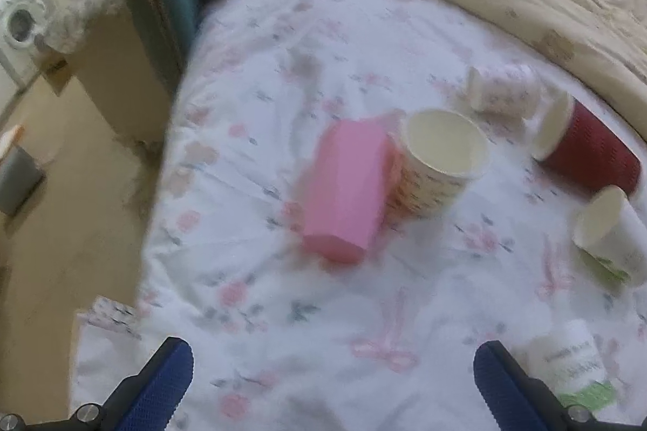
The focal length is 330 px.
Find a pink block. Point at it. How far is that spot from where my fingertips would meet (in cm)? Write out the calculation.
Where the fingertips would meet: pixel (331, 333), depth ≈ 13.1 cm
Pink block: pixel (346, 193), depth ≈ 22.4 cm
Ahead = object depth - fingertip depth = 22.4 - 13.1 = 9.3 cm
Right of the fingertips ≈ 1.0 cm
Down from the fingertips ≈ -7.1 cm
Total distance = sqrt(ahead^2 + right^2 + down^2) = sqrt(9.3^2 + 1.0^2 + (-7.1)^2) = 11.7 cm
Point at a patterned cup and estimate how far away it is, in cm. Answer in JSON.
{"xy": [445, 150], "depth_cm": 22.4}
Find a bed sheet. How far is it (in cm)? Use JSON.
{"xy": [331, 423], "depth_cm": 19.9}
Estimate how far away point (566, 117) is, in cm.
24.4
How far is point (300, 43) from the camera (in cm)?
37.8
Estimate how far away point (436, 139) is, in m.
0.227
